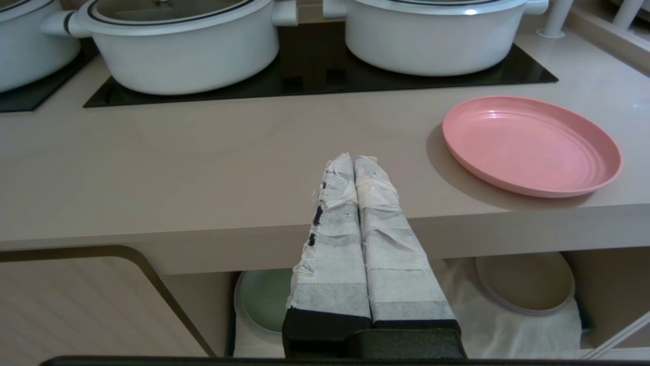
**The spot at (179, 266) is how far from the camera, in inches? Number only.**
15.8

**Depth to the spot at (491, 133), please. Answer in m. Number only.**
0.461

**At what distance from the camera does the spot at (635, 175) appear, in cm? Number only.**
39.6

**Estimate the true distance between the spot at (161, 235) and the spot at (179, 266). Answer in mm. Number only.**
60

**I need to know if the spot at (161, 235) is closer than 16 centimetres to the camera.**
no

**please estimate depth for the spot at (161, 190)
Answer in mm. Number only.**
404

